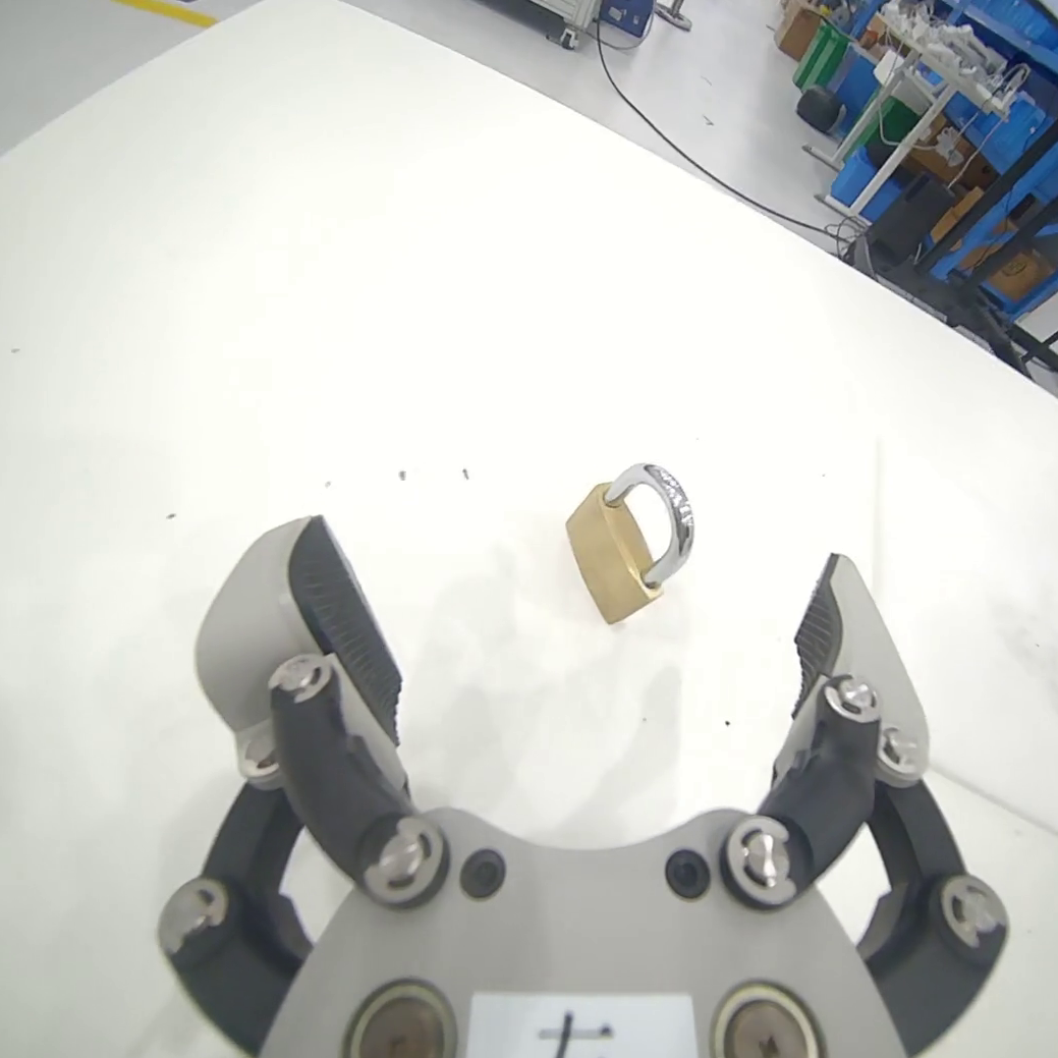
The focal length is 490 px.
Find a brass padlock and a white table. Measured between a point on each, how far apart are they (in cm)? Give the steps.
Brass padlock: pixel (607, 565), depth ≈ 17.6 cm
White table: pixel (269, 256), depth ≈ 19.9 cm
Offset in the image plane ≈ 19.3 cm
Depth offset = 19.9 − 17.6 = 2.3 cm
Straight-line distance = √(offset in the image plane² + depth offset²) = √(19.3² + 2.3²) = 19.4 cm
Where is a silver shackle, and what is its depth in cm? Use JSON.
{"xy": [673, 508], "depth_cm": 14.4}
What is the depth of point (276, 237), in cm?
20.4
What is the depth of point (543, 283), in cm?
25.8
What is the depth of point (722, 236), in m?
0.358
